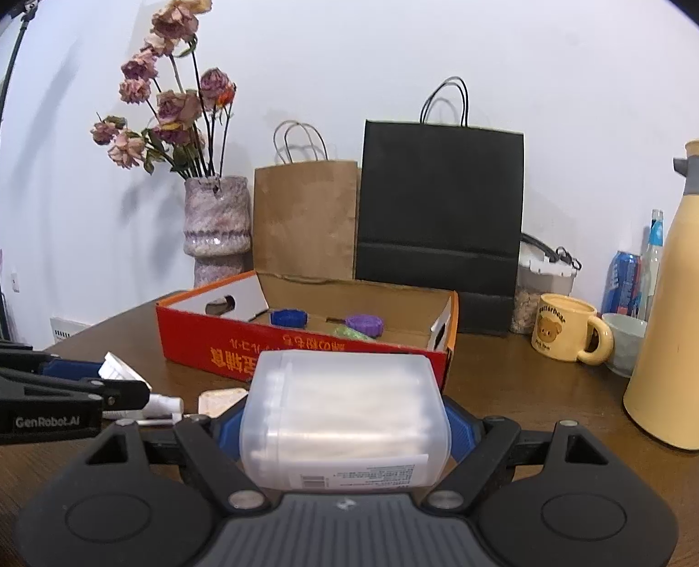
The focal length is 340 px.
Q: i need the depth for the spot at pixel column 304, row 54
Give it in cm.
A: The spot at pixel column 304, row 54 sits about 59.1 centimeters away.
Q: So how far away from us is the spot at pixel column 513, row 313 in this picture? Give it in cm.
A: It's roughly 51.2 centimeters from the lens.
Q: What's the range from the camera to the spot at pixel column 545, row 146? Give it in cm.
A: Approximately 53.5 centimeters.
Q: From the camera's point of view, is the spot at pixel column 606, row 149 more than 25 centimeters away?
A: Yes.
